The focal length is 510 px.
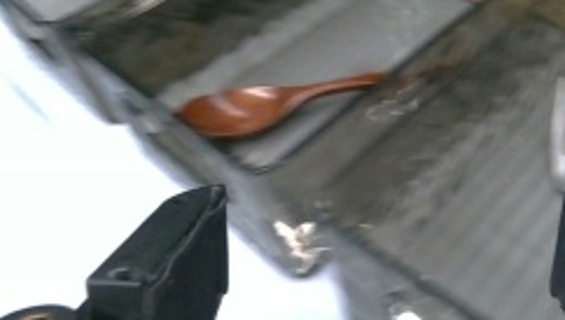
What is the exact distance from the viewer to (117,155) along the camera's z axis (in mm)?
322

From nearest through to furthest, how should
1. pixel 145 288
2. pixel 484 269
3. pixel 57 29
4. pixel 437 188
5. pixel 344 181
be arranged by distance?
pixel 145 288 → pixel 344 181 → pixel 484 269 → pixel 437 188 → pixel 57 29

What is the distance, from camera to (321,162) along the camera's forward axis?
17.7 centimetres

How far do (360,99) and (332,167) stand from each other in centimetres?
3.0

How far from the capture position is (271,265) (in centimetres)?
24.2

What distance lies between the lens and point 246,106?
299mm

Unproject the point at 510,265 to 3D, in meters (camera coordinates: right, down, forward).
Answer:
(0.101, 0.047, 0.213)

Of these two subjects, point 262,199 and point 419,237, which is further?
point 419,237

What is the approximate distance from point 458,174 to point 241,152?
0.396ft

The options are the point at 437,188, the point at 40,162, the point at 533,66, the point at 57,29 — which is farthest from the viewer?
the point at 40,162

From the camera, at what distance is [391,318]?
0.566 ft

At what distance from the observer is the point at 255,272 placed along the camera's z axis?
0.24 m

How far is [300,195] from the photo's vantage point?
17.2 cm

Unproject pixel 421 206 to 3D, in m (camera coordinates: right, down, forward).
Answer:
(0.067, 0.022, 0.238)

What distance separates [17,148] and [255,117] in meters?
0.17

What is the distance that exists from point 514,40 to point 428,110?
0.266ft

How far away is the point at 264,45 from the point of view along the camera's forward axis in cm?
36.8

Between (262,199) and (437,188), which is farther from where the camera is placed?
(437,188)

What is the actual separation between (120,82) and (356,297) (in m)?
0.14

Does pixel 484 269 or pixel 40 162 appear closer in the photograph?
pixel 484 269

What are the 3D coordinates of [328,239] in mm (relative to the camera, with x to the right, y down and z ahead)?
(15, 26, 167)

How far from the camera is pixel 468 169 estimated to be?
251 mm

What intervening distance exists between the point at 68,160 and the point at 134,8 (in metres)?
0.10
